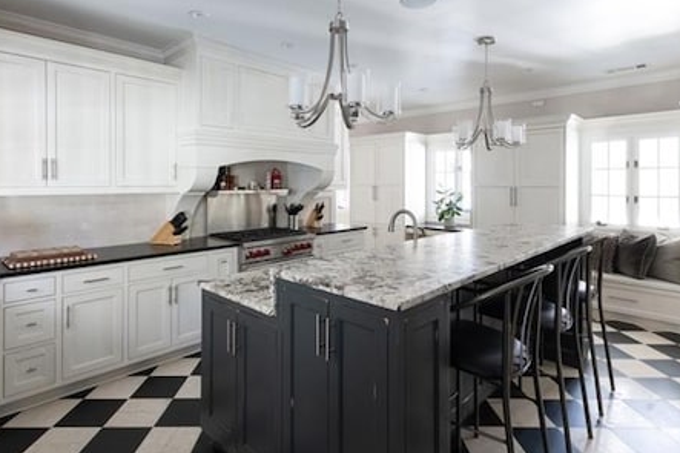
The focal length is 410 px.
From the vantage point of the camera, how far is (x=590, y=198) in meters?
5.20

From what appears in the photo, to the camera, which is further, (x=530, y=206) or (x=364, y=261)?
(x=530, y=206)

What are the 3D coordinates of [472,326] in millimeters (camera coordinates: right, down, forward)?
(670, 501, 2193)

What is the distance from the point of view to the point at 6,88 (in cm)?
259

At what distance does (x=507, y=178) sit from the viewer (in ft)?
17.6

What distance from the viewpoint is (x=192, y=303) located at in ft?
11.4

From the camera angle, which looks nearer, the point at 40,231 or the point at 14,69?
the point at 14,69

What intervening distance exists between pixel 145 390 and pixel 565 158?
4.84 meters

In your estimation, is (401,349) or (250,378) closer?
(401,349)

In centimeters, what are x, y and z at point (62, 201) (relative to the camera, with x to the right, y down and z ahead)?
(-220, -20, 317)

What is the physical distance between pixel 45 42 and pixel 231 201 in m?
2.11

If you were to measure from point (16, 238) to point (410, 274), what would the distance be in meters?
2.93

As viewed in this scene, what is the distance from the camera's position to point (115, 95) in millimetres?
3141

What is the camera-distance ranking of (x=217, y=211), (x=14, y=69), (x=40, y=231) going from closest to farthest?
(x=14, y=69) < (x=40, y=231) < (x=217, y=211)

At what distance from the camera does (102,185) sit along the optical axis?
3.12 meters

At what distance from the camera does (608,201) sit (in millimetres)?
5092

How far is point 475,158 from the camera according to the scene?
5596mm

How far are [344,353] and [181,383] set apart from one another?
2035 mm

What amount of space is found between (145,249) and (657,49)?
4929mm

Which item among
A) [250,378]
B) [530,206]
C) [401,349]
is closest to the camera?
[401,349]

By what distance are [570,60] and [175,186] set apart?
4065 mm

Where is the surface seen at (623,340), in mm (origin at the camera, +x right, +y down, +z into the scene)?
(2594, 1022, 3991)

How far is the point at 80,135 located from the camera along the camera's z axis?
298 centimetres
